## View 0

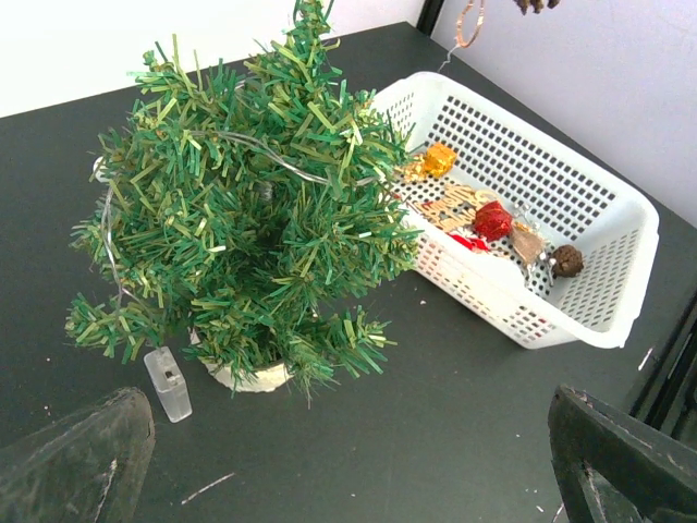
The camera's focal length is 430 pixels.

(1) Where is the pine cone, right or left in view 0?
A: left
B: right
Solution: B
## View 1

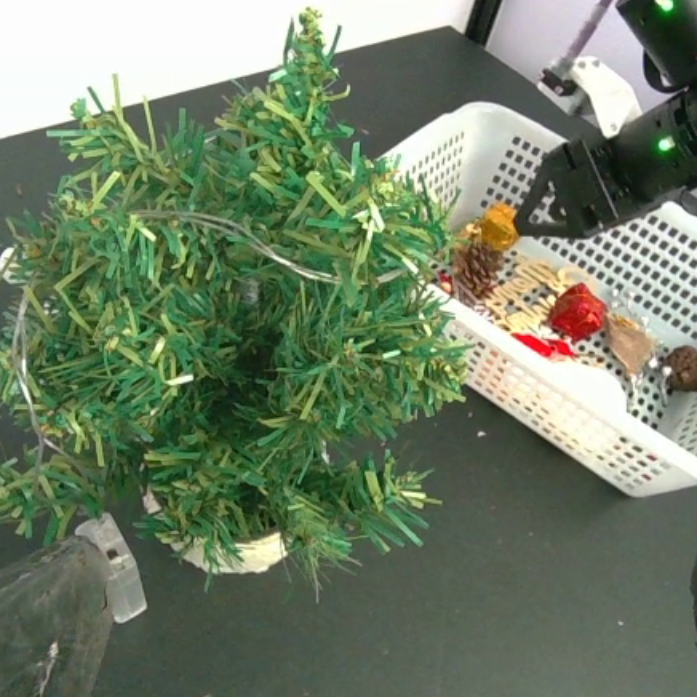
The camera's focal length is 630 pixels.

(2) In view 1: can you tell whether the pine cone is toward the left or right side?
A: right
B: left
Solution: A
